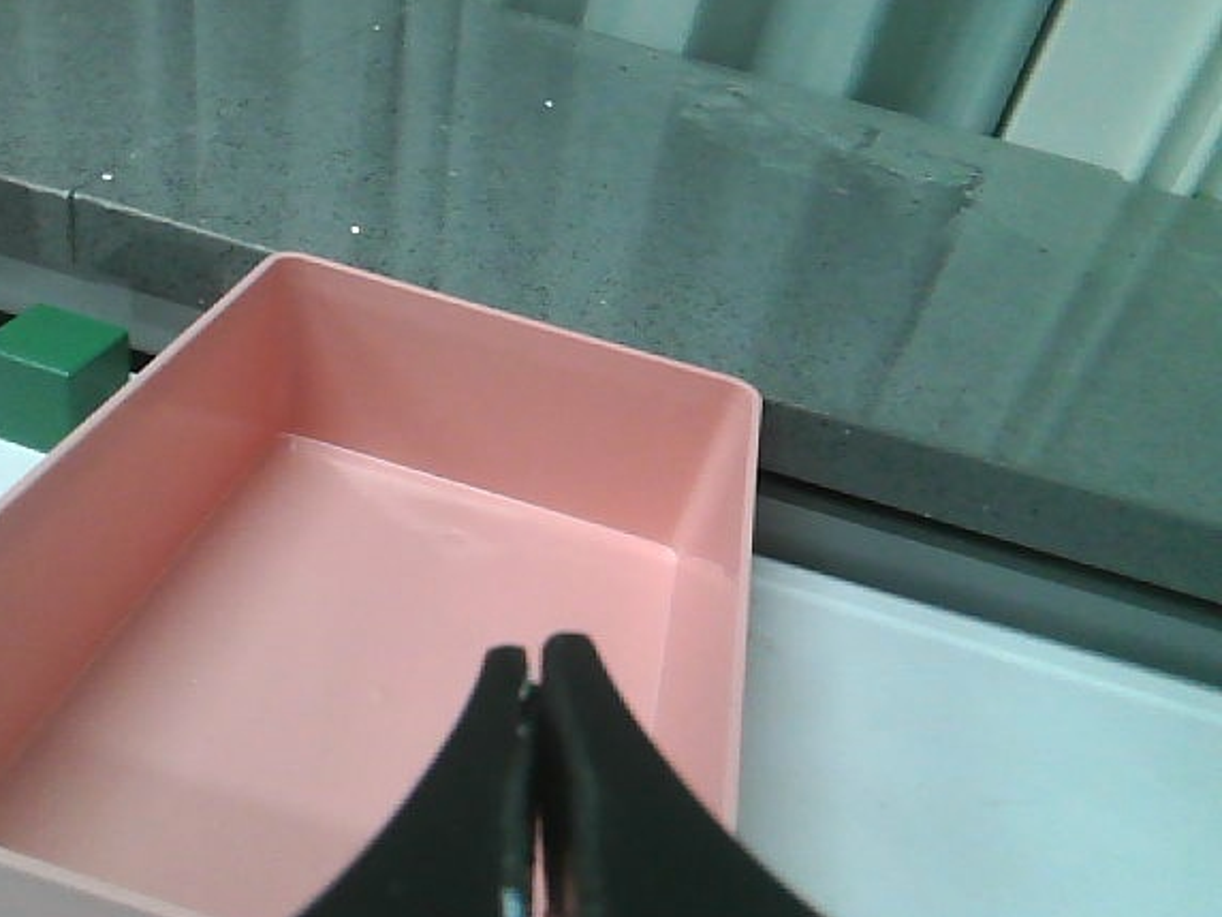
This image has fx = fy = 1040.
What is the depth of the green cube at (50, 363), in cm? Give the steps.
Physical size ~ 6.5 cm
Edge pixels: (24, 443), (67, 313)
Size in pixels = sqrt((67 - 24)**2 + (443 - 313)**2) = 137 px
Distance = focal length * physical size / size in pixels = 1040 * 6.5 / 137 = 49.3 cm
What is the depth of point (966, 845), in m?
0.42
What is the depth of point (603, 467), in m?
0.52
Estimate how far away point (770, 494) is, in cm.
53.8
